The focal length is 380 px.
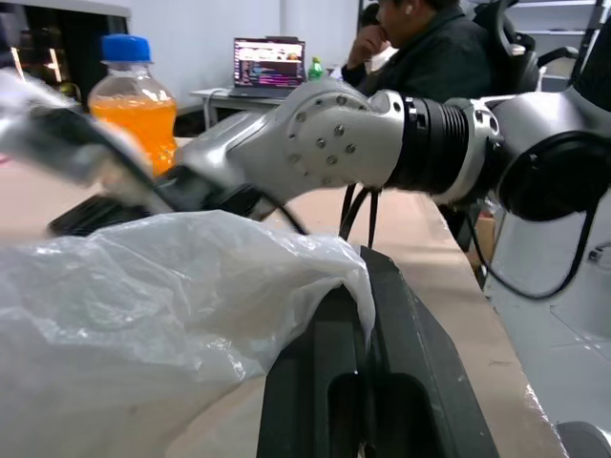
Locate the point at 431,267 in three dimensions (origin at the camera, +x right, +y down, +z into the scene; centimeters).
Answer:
(10.3, 3.1, 31.0)

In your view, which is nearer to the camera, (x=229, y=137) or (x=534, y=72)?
(x=229, y=137)

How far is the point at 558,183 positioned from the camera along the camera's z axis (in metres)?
0.207

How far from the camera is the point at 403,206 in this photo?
41.3 cm

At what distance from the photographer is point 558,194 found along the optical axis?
0.694ft

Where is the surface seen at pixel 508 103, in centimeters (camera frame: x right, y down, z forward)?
(12.7, -8.0, 23.3)

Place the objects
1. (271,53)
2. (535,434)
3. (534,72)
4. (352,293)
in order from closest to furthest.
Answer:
(352,293), (535,434), (534,72), (271,53)

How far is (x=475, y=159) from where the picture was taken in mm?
223

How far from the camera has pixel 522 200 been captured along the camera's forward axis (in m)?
0.217

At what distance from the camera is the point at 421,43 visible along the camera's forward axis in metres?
0.904

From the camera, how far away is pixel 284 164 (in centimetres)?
22.2

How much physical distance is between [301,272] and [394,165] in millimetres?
165

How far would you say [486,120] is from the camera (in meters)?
0.222

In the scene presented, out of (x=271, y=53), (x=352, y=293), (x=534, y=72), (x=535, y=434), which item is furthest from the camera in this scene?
(x=271, y=53)

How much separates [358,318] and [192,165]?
16.1 centimetres

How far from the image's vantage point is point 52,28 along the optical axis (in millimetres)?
1094

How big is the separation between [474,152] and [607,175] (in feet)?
0.228

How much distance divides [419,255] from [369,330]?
0.272m

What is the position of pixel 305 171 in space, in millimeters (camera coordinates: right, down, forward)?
(0, -35, 225)

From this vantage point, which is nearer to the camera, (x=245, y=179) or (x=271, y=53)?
(x=245, y=179)

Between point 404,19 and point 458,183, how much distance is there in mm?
898

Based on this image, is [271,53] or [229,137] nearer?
[229,137]

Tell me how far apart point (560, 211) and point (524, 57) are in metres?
0.821
